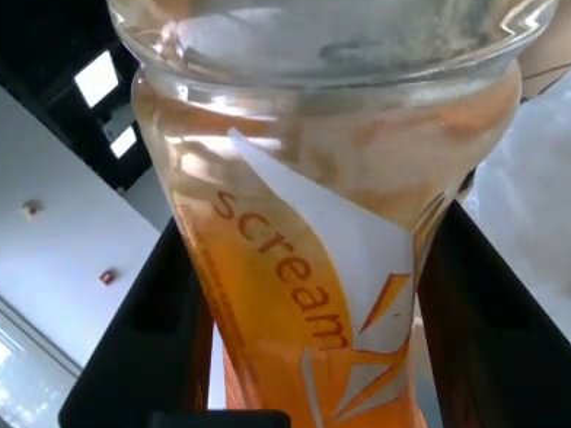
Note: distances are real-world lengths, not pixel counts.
the spot at (558, 56) ↔ the spot at (541, 187) distance: 47.6 centimeters
camera proximity the spot at (535, 63) vs the spot at (509, 157): The spot at (509, 157)
farther from camera (the spot at (541, 187) vs the spot at (558, 56)): The spot at (558, 56)
the spot at (530, 274) z distance from camera: 43.8 centimeters
depth at the spot at (517, 200): 43.9 centimeters
distance from the spot at (517, 200) to the spot at (533, 210): 1.8 centimeters
viewer distance to the spot at (533, 210): 44.1 centimeters
